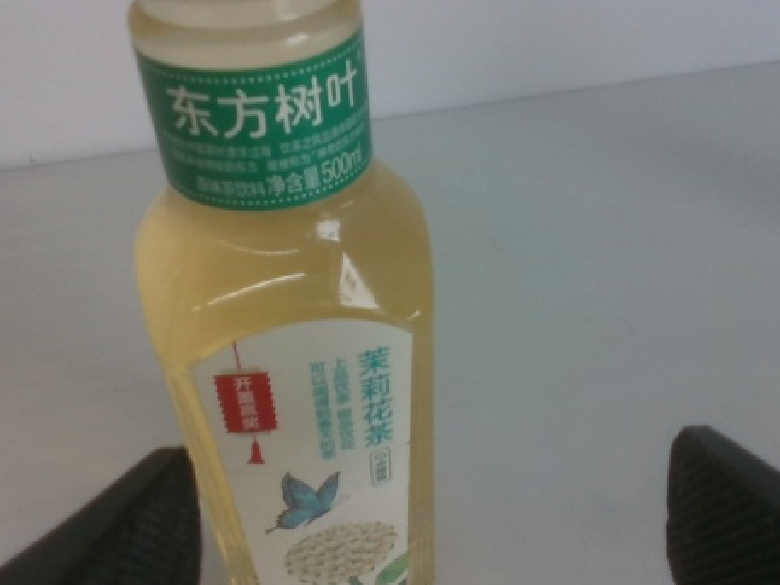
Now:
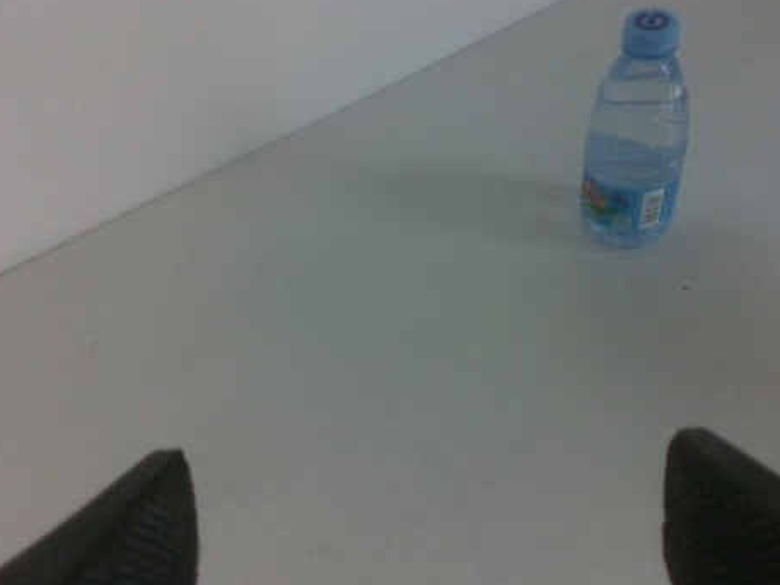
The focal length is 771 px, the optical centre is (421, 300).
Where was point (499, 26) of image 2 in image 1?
out of view
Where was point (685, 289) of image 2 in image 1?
out of view
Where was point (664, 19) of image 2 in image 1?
out of view
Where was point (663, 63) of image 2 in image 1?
out of view
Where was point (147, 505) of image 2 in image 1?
on the gripper
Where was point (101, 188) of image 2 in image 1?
hidden
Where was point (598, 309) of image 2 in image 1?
out of view
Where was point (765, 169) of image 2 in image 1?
out of view
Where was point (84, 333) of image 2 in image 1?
hidden
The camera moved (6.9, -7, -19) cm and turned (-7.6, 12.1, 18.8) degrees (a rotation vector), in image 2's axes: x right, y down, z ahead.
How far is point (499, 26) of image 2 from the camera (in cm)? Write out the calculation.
Same point in image 1: out of view, so can't triangulate
Depth: about 74.7 cm
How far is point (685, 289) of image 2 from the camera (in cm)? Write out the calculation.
Same point in image 1: out of view, so can't triangulate
Depth: about 52.1 cm
